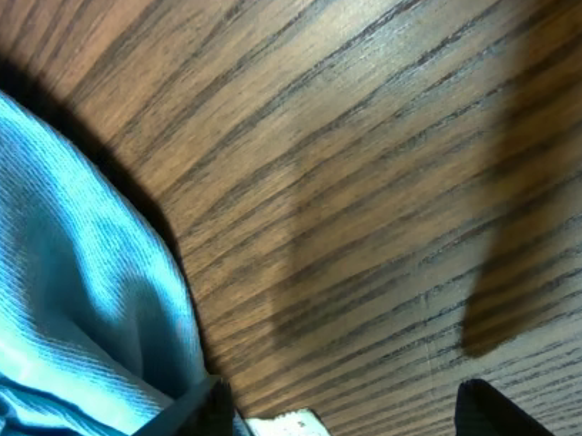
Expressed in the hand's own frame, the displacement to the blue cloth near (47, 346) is 61 millimeters left, 10 millimeters up and 4 millimeters forward.
